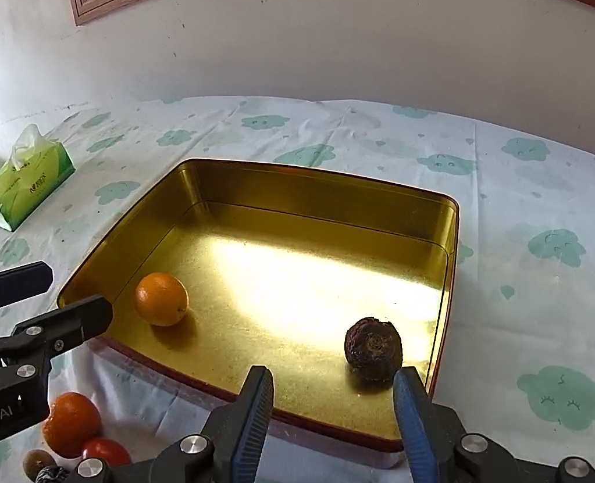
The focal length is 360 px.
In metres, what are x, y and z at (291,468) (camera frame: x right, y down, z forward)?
(-0.006, 0.119, 0.161)

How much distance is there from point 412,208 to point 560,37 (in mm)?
454

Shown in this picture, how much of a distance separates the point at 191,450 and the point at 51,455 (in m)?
0.196

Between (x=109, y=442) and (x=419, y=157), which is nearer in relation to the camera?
(x=109, y=442)

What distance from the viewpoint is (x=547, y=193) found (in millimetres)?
314

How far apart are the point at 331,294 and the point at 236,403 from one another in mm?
160

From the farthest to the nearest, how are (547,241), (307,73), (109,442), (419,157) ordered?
(307,73) > (419,157) > (547,241) > (109,442)

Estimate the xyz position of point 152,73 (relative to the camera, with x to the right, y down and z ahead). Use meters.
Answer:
(-0.353, -0.409, 0.744)

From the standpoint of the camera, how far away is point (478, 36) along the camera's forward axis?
1.463 feet

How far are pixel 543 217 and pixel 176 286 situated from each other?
0.328 m

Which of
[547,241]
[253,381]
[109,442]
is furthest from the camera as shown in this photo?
[547,241]

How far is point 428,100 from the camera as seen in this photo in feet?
1.811

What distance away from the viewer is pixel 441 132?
1.349 feet

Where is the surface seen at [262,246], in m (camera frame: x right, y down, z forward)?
(-0.029, 0.004, 0.288)

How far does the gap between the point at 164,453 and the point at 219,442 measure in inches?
0.56

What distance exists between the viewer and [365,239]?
0.920 feet

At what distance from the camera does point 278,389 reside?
198 millimetres

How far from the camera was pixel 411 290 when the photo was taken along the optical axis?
241 mm

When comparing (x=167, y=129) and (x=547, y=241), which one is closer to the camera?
(x=547, y=241)

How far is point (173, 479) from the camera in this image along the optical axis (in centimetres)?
6.0

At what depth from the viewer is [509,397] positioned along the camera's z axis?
0.561ft

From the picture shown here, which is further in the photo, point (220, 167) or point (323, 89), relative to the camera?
point (323, 89)

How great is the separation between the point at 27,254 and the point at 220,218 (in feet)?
0.816
